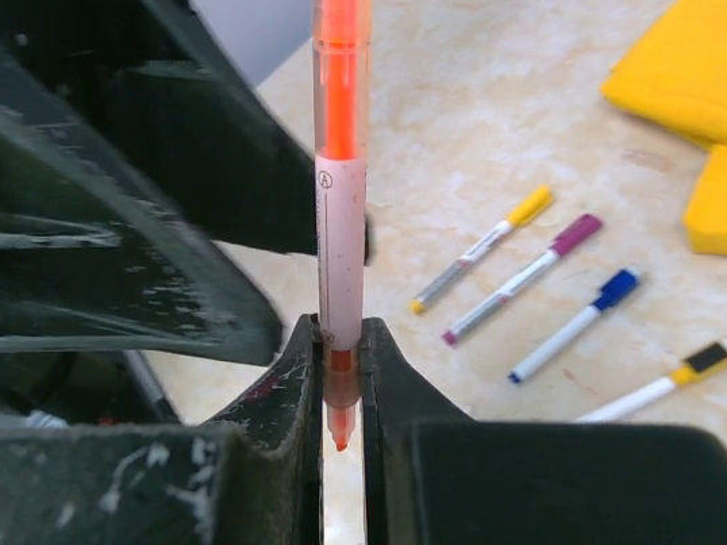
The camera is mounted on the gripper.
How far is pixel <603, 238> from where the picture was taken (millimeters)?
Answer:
374 mm
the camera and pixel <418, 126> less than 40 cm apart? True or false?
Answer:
false
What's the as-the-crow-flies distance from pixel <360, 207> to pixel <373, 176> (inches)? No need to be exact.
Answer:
16 in
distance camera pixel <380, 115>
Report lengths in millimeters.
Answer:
555 mm
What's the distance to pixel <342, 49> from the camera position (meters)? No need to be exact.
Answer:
0.08 m
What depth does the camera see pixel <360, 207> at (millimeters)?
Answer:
102 mm
